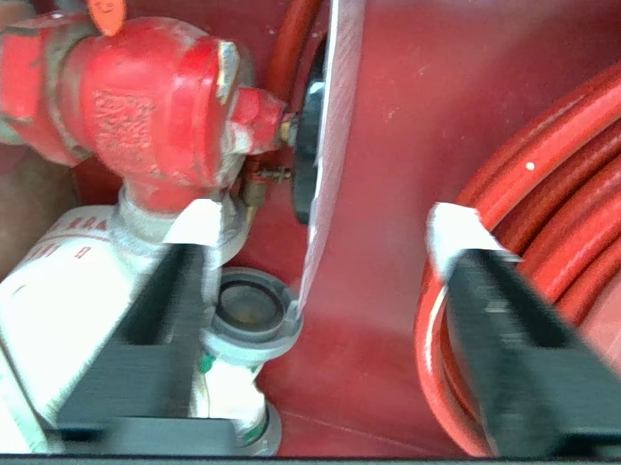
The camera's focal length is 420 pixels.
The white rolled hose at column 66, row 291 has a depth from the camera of 13 inches.
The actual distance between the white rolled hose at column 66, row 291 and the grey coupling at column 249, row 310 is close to 6 inches.
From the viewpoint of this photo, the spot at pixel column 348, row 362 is 20 inches away.
